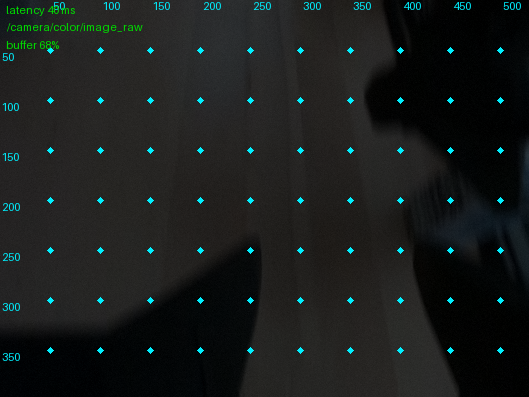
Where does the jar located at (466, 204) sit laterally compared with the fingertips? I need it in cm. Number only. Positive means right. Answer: +9.2
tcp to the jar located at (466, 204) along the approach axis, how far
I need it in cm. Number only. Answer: 11.2
